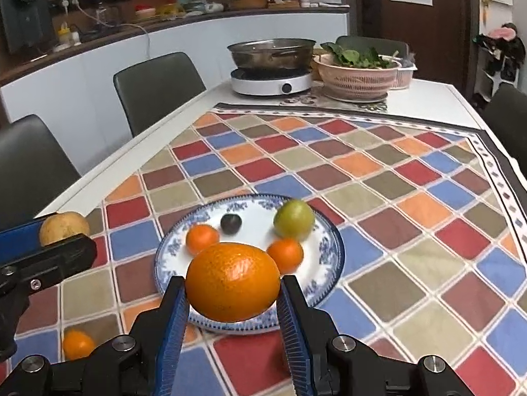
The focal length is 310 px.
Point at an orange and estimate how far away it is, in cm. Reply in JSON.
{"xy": [232, 280], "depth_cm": 11.0}
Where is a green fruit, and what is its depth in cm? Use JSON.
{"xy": [294, 220], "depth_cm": 34.9}
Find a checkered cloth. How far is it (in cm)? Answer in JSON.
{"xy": [454, 271], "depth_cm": 29.2}
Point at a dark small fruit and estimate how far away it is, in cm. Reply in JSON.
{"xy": [232, 223], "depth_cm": 38.8}
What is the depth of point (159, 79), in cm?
100.2
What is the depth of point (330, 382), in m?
0.068
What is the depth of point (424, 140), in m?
0.561
